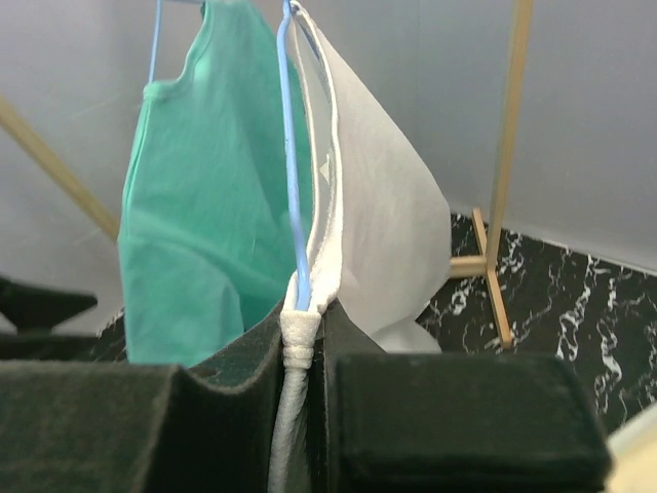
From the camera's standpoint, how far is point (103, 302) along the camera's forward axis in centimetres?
81.0

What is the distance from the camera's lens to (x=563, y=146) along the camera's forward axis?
58.2 cm

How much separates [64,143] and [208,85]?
1.291 ft

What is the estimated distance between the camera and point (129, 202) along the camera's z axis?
0.31 meters

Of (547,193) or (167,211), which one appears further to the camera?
(547,193)

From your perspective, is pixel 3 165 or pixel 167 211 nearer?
pixel 167 211

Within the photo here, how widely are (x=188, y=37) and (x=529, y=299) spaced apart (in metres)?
0.76

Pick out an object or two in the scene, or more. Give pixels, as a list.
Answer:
- blue hanger (293, 154)

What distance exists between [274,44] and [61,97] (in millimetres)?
357

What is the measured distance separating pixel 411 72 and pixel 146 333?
557 mm

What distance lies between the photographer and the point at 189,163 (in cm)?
38.0

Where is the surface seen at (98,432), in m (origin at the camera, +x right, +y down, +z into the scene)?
(-0.017, 0.014, 0.030)

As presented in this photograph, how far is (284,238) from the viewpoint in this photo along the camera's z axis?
1.897ft

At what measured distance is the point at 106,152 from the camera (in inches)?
28.27

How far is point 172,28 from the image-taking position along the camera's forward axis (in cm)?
72.5

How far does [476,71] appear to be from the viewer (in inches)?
23.27

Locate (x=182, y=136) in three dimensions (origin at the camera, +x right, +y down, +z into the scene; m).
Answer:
(-0.136, -0.105, 0.371)

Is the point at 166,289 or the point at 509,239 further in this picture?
the point at 509,239
